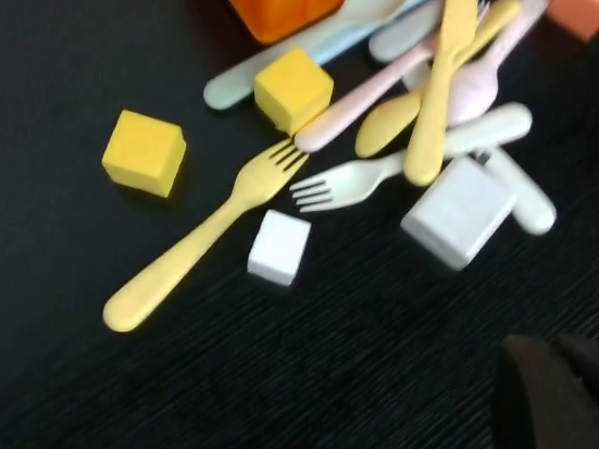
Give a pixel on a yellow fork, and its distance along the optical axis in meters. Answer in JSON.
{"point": [201, 237], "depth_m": 0.397}
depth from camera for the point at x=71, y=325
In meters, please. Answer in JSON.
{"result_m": 0.386}
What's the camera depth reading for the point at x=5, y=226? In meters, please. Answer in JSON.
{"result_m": 0.400}
